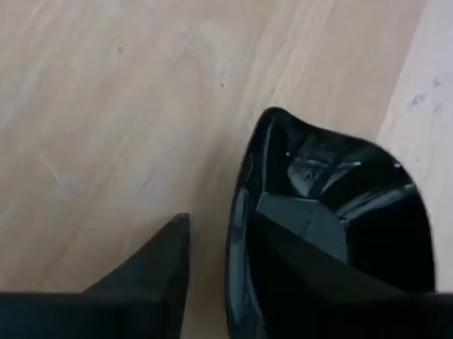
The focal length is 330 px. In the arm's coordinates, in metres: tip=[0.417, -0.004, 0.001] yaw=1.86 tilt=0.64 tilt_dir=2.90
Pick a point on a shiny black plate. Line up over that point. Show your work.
Shiny black plate: at (332, 219)
Spot straight below the gripper: (215, 226)
Error right in the image ~ 0.038 m
Error up in the image ~ 0.003 m
Image right, in the arm's axes = (cos(yaw), sin(yaw)) = (cos(1.86), sin(1.86)) = (-0.285, 0.958)
Image up, in the arm's axes = (-sin(yaw), cos(yaw)) = (-0.958, -0.285)
Move = error right * image right + error up * image up = 0.038 * (-0.285, 0.958) + 0.003 * (-0.958, -0.285) = (-0.014, 0.036) m
New position = tip + move = (0.417, -0.004) + (-0.014, 0.036) = (0.403, 0.032) m
Length of the move = sqrt((-0.014)**2 + 0.036**2) = 0.039 m
Lined up already (within 0.02 m)? 0.039 >= 0.02, so no
